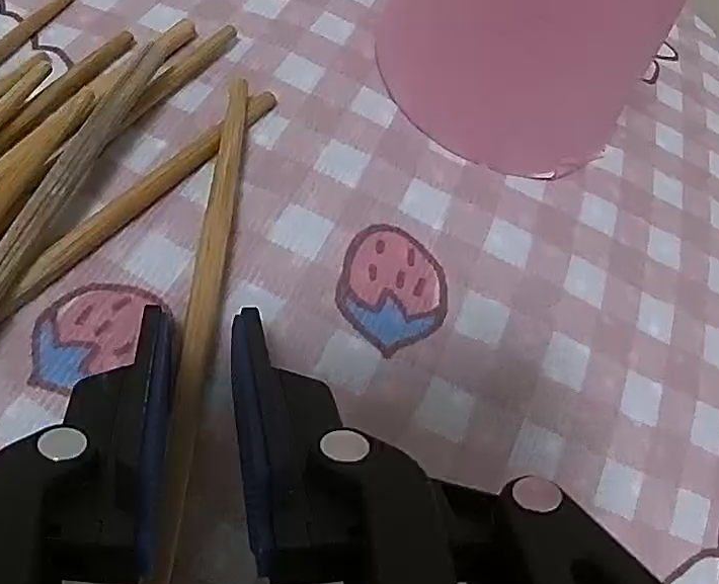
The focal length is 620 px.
Does the surface at (x=228, y=532) appear closer to the camera than the surface at (x=230, y=73) in this picture? Yes or no?

yes

I'm trying to figure out if the surface at (x=426, y=445) or the surface at (x=636, y=180) is closer to the camera. Which?

the surface at (x=426, y=445)

i need the depth for the surface at (x=59, y=223)

~133 mm

Camera distance of the surface at (x=636, y=340)?

~153 mm

